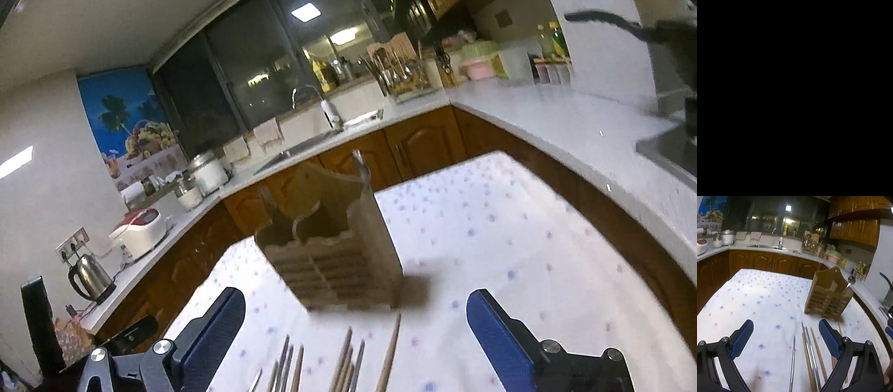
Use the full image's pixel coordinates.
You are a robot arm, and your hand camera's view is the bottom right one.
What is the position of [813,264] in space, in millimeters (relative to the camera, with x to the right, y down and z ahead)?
(270, -419, 1265)

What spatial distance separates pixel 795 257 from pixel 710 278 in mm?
1134

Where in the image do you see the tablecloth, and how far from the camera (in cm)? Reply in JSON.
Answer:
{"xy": [762, 301], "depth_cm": 32.4}

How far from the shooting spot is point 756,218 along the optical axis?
4.291 ft

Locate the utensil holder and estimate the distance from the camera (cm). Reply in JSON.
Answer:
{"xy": [829, 295], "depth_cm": 28.4}

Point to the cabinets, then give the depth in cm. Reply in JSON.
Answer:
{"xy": [759, 262], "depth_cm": 118.0}

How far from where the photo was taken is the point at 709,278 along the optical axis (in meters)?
0.725

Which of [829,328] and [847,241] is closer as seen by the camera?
[829,328]

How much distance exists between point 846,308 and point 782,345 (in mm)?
378

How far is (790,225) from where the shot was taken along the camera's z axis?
1474 millimetres

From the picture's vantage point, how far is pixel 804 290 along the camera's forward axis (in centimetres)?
47.2

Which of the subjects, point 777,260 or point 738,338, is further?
point 777,260

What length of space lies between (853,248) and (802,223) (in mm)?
1077

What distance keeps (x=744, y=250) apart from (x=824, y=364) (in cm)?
140.1

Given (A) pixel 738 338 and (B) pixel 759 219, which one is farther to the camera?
(B) pixel 759 219

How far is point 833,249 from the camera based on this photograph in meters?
1.659

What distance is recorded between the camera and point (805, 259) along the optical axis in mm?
1219

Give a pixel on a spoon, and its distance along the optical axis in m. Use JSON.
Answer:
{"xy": [851, 280], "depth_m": 0.300}

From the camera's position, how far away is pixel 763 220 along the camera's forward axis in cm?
136.0

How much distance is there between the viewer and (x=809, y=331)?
0.268 metres

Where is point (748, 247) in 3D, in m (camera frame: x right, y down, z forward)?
(-0.652, -0.676, 1.084)
